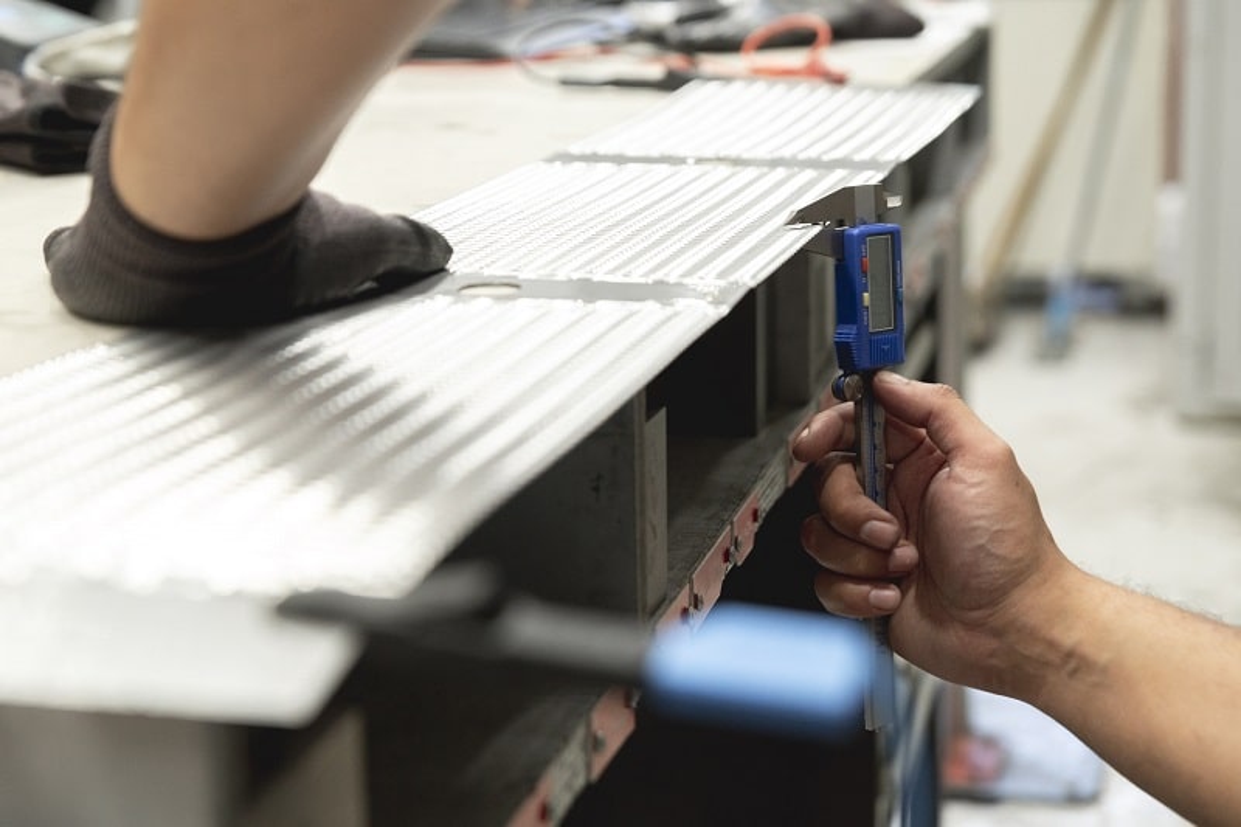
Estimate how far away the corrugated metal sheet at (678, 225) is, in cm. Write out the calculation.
Edges: (423, 219), (817, 228)
Real size ≈ 17.7 cm
Apparent size = √((817 - 423)² + (228 - 219)²) = 394 px
Focal length ≈ 2800 px
Distance = focal length × real size / apparent size = 2800 × 17.7 / 394 = 125.8 cm
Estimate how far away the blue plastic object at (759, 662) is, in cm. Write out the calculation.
Edges: (649, 653), (871, 686)
Real size ≈ 5.9 cm
Apparent size = √((871 - 649)² + (686 - 653)²) = 224 px
Distance = focal length × real size / apparent size = 2800 × 5.9 / 224 = 73.8 cm
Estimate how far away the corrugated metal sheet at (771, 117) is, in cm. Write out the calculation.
Edges: (563, 155), (979, 91)
Real size ≈ 22.9 cm
Apparent size = √((979 - 563)² + (155 - 91)²) = 421 px
Distance = focal length × real size / apparent size = 2800 × 22.9 / 421 = 152.3 cm
